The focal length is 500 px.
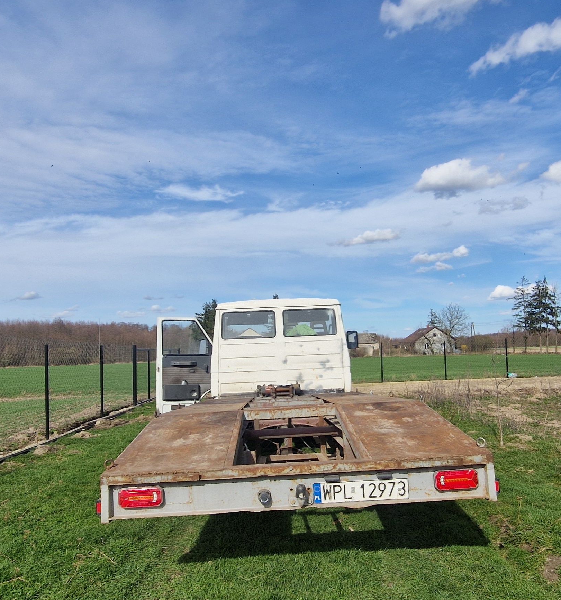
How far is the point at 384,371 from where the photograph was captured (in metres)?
32.3

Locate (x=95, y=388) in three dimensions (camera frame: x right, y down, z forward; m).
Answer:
(-8.61, 4.12, 23.28)

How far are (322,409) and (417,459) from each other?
1.44 metres

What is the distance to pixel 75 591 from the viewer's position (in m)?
3.30

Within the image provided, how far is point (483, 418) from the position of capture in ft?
31.4

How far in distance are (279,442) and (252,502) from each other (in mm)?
3636

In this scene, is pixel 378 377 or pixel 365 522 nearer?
pixel 365 522

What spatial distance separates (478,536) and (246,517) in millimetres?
2089

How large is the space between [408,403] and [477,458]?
109 centimetres

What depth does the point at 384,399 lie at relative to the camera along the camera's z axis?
448cm

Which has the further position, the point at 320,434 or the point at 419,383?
the point at 419,383

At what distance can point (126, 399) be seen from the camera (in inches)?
681

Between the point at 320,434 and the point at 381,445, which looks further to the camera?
the point at 320,434

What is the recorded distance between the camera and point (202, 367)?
26.6 ft

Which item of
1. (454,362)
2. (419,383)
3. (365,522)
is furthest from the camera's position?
(454,362)

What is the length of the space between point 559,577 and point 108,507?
9.74 feet

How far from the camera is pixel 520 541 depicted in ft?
13.0

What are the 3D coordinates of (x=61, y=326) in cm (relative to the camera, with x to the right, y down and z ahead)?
(-1894, 230, 4329)

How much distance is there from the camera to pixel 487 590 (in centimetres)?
319

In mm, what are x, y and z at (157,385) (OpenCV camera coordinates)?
(-1849, 1298, 7520)

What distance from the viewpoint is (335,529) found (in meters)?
4.36

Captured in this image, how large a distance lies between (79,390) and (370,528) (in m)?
20.4

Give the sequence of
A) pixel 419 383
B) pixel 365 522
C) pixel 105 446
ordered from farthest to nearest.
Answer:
pixel 419 383 > pixel 105 446 > pixel 365 522
